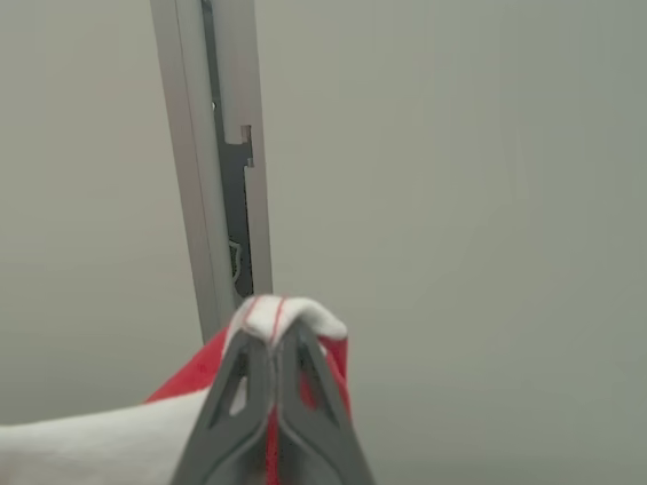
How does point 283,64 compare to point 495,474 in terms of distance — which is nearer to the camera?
point 283,64

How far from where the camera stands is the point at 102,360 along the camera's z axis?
1.578 feet

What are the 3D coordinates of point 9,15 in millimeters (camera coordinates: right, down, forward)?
(-217, -158, 366)

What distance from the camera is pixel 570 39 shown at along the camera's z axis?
1.240 ft

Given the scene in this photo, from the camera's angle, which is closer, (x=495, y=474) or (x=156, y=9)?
(x=156, y=9)

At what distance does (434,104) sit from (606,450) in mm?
341

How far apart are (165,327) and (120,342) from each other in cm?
4.4

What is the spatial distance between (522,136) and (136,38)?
274 millimetres

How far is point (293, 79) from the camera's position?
39.2 cm

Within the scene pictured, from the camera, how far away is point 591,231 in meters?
0.430

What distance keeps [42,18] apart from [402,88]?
252mm

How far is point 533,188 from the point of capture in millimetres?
418

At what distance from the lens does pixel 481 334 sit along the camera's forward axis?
0.468 metres

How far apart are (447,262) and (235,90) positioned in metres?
0.205

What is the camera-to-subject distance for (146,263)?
442 mm

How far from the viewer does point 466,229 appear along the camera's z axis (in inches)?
17.02

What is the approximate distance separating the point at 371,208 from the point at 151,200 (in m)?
0.167

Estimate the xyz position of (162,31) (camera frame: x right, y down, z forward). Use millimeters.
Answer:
(-110, -144, 374)

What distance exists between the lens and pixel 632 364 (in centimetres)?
47.4

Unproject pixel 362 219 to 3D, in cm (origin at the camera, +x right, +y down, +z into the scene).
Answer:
(2.8, -1.8, 43.2)
